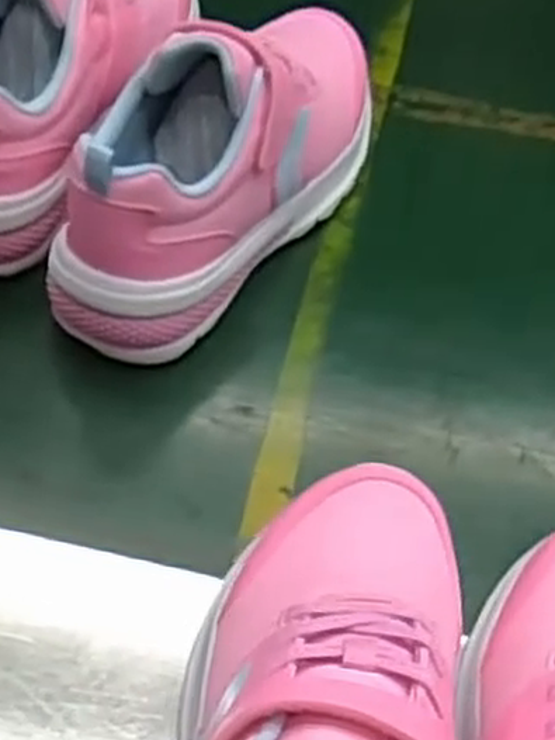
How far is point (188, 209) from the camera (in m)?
0.507
